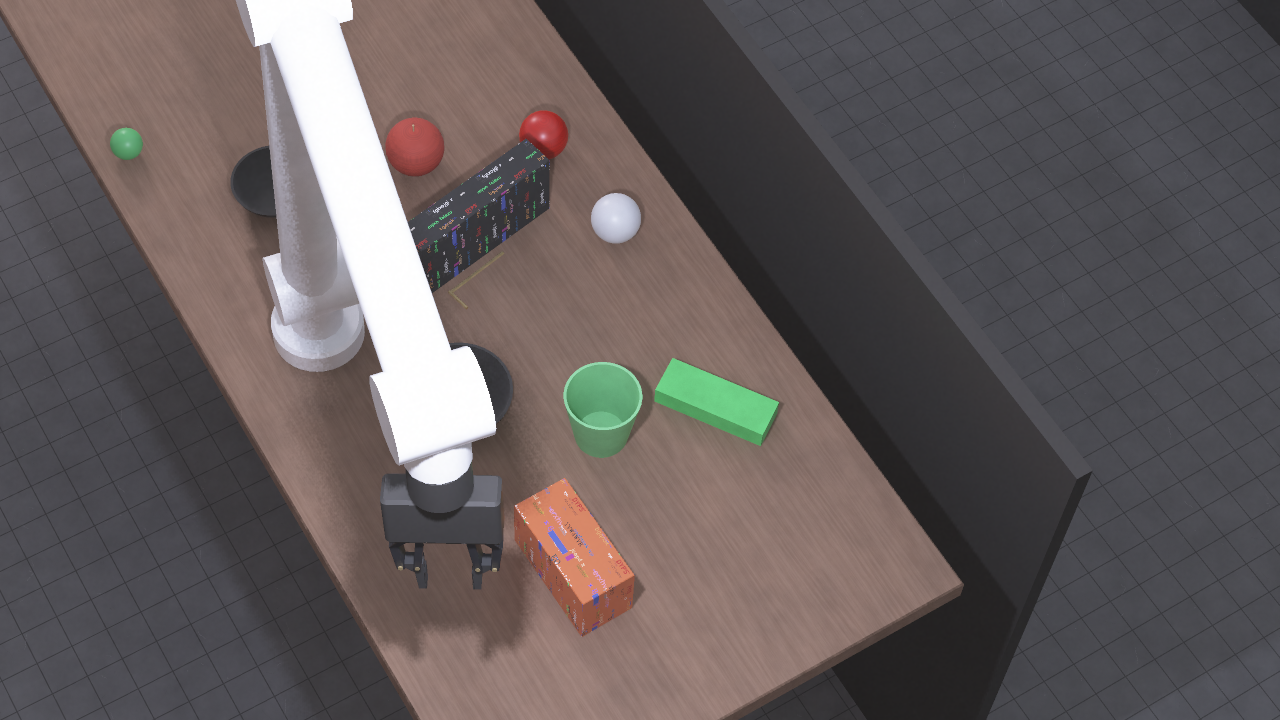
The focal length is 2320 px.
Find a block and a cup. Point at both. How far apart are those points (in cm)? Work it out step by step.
Block: at (716, 401), depth ≈ 250.3 cm
Cup: at (602, 407), depth ≈ 251.0 cm
Gap across the image ≈ 12.3 cm
Depth gap = 251.0 − 250.3 = 0.7 cm
Total distance = √(gap across the image² + depth gap²) = √(12.3² + 0.7²) = 12.3 cm
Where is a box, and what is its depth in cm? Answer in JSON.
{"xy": [481, 213], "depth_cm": 254.6}
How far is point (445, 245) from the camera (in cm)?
253.6
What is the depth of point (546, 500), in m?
2.37
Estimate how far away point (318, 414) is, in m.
2.51
